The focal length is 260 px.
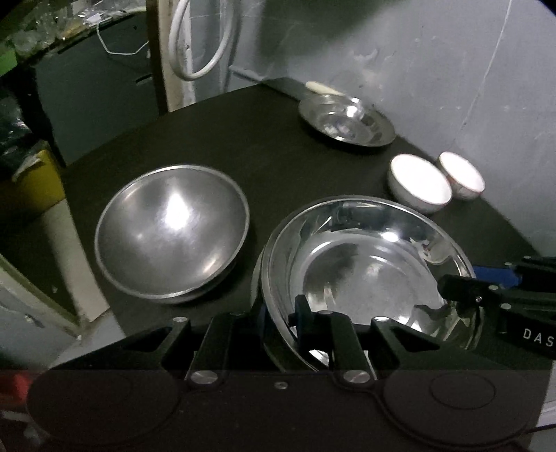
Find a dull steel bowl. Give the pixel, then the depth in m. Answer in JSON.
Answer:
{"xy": [172, 231], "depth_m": 0.205}

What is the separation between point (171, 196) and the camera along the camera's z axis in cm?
20.6

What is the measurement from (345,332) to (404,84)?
43.3cm

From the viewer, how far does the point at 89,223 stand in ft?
0.725

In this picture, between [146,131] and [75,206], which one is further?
[146,131]

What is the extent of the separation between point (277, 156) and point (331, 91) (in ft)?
0.822

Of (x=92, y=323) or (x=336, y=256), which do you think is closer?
(x=336, y=256)

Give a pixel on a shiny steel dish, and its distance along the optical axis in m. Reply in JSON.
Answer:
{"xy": [365, 275], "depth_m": 0.189}

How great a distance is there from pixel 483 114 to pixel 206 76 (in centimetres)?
66.8

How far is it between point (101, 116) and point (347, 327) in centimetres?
108.7

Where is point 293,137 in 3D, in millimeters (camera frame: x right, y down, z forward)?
(15, -136, 340)

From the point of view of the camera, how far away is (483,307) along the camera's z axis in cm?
12.5

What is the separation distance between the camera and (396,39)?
30.4cm

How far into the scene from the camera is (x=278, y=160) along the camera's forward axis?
11.94 inches

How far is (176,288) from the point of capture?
0.600ft

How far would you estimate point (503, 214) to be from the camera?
1.082 feet

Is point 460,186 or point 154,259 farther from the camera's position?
point 460,186

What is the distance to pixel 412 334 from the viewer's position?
8.0cm

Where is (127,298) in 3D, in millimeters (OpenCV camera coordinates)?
(-128, 51, 182)
